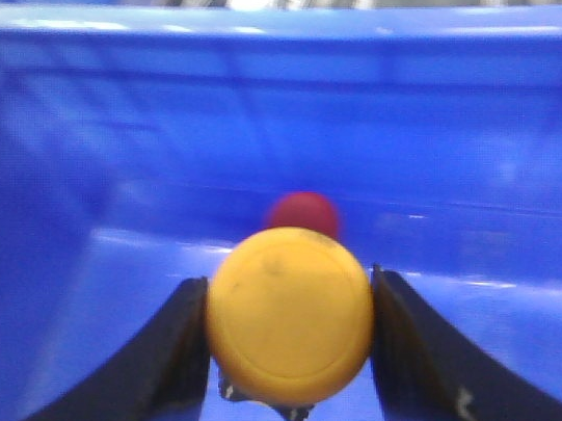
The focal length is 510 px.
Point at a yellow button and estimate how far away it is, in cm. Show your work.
Position in the image: (290, 314)
Opposite edges: (290, 228), (290, 405)
Apparent size = 405 − 228 = 177 px
Real size ≈ 3.8 cm
Depth = focal length × real size ÷ apparent size = 510 × 3.8 ÷ 177 = 10.9 cm
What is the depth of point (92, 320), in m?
0.333
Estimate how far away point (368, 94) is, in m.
0.232
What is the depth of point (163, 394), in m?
0.077
